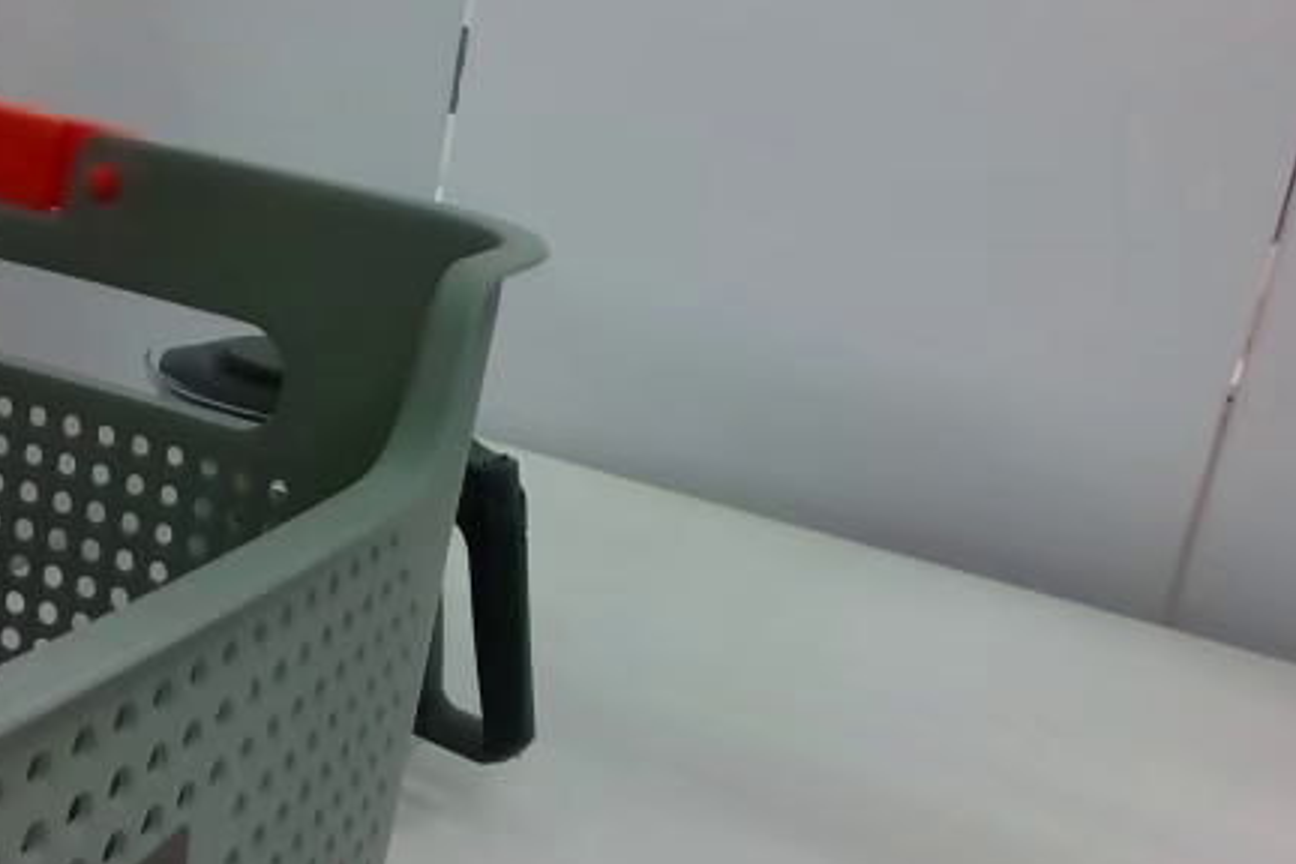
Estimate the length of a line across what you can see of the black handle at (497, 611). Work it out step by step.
Actual size ≈ 8.2 cm
Endpoints: (468, 757), (521, 493)
Size in the image = sqrt((521 - 468)^2 + (757 - 493)^2) = 269 px
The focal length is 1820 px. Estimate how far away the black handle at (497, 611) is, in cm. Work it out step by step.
Depth = focal length * actual size / size in the image = 1820 * 8.2 / 269 = 55.5 cm
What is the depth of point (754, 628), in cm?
74.6
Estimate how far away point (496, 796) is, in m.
0.568
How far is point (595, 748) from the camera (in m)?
0.613
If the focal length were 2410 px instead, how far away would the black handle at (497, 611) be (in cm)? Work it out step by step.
Depth = focal length * actual size / size in the image = 2410 * 8.2 / 269 = 73.5 cm
